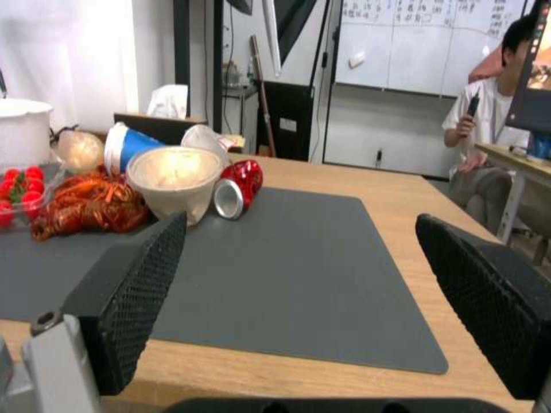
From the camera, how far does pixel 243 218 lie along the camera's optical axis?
0.48 meters

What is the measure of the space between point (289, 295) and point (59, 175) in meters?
0.42

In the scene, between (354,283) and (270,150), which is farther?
(270,150)

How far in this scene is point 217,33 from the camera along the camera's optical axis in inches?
50.11

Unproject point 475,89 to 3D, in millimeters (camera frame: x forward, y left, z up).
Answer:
(1689, -1201, 543)

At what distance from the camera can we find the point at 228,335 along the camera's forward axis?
0.880 ft

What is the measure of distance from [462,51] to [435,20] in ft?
1.03

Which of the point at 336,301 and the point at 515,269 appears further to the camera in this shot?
the point at 336,301

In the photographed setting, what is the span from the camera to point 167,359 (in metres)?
0.24

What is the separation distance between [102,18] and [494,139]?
1999 mm

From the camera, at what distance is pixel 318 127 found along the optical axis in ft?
9.46

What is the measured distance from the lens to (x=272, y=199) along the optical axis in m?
0.57

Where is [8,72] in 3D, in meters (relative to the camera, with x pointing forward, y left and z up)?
(0.805, 0.787, 0.297)

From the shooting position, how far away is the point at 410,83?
2.45 metres

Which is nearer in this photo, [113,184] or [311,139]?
[113,184]

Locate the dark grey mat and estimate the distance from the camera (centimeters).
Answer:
(276, 275), 35.5 centimeters

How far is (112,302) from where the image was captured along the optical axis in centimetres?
7.1

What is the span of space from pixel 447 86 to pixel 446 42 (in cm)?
27.6
